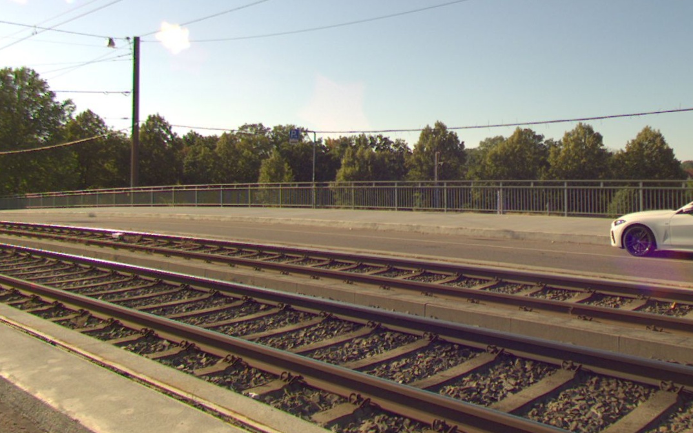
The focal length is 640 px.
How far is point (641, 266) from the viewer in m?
11.2

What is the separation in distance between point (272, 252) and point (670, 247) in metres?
7.93

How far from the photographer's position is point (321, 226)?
76.1 ft

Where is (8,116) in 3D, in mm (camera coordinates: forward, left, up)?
(68174, 33996, 10002)

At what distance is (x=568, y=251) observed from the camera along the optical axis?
13.8 meters

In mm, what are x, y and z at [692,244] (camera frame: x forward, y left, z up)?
(12282, -6873, -553)

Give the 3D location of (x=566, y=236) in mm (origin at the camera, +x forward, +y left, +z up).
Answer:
(16420, -5733, -512)

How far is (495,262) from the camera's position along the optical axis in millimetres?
11881

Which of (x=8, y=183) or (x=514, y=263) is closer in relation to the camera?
(x=514, y=263)

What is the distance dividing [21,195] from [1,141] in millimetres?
11454

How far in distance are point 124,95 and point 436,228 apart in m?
31.8

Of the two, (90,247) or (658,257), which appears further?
(90,247)

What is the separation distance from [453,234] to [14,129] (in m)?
60.2

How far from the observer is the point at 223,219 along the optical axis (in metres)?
27.7

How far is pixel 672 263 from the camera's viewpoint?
1173 centimetres

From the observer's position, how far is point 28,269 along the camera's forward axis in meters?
10.7

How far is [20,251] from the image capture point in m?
12.8

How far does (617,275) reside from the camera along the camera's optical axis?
10.3m

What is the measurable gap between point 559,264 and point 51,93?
72592 mm

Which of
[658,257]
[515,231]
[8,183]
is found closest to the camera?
[658,257]

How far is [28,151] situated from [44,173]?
3108mm

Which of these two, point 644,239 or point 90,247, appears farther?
point 90,247

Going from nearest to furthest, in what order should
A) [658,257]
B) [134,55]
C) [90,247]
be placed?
[658,257]
[90,247]
[134,55]
